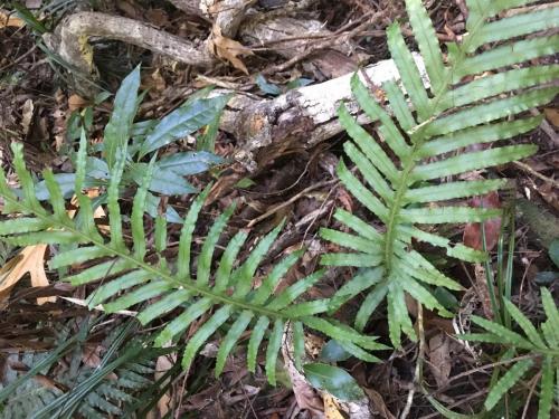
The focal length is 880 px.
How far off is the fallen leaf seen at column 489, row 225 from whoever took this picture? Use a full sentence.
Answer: By my estimate, the fallen leaf seen at column 489, row 225 is 1.34 meters from the camera.
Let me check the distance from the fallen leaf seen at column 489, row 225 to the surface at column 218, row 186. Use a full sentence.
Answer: The fallen leaf seen at column 489, row 225 and the surface at column 218, row 186 sit about 0.50 meters from each other.
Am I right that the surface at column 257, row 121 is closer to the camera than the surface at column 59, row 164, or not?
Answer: yes
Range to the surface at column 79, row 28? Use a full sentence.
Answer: The estimated depth of the surface at column 79, row 28 from the camera is 1.75 meters.
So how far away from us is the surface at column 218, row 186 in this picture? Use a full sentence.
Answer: The surface at column 218, row 186 has a depth from the camera of 1.58 meters.
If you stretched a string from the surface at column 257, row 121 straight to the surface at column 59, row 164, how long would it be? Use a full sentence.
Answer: From the surface at column 257, row 121 to the surface at column 59, row 164 it is 0.51 meters.
